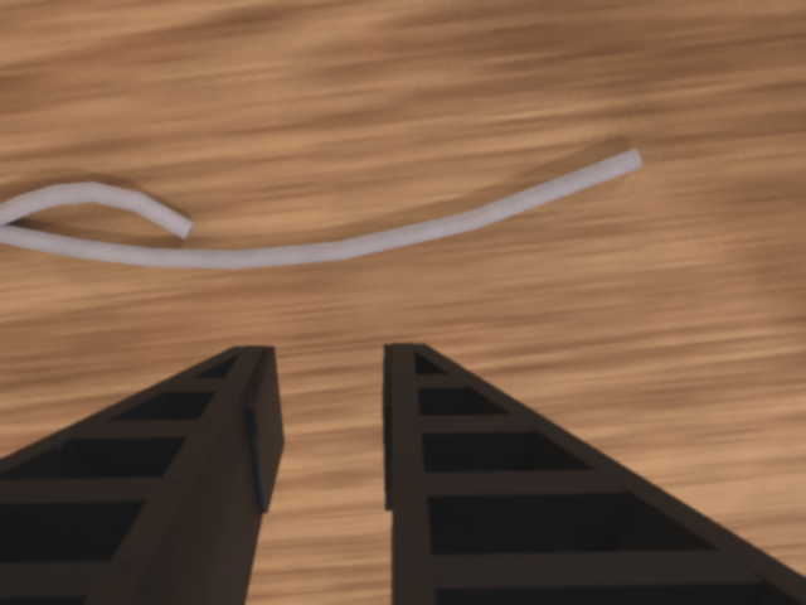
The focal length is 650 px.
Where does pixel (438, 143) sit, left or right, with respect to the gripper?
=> Looks like right.
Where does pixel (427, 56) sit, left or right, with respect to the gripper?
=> Looks like right.
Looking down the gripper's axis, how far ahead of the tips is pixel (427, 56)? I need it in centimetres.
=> That'd be 8.0 cm.
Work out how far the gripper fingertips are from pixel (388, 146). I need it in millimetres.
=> 84 mm, roughly.
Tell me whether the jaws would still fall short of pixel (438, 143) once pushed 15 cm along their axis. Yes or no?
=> no
